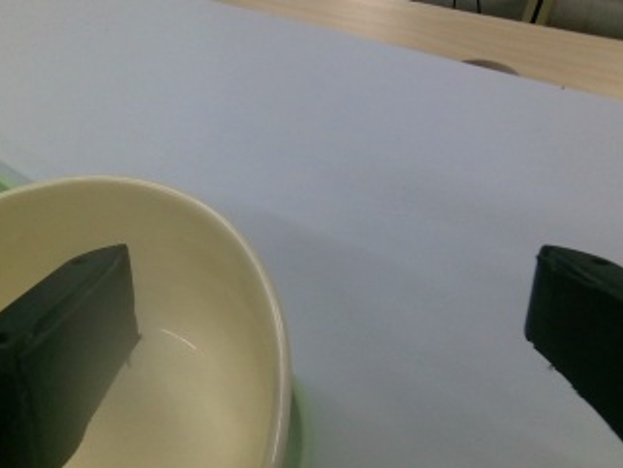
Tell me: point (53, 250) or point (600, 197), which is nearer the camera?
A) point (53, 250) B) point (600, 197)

A

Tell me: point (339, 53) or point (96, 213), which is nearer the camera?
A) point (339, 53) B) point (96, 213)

B

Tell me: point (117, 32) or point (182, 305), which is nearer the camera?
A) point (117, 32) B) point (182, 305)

B

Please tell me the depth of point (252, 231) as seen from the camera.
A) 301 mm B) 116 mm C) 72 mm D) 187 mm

D

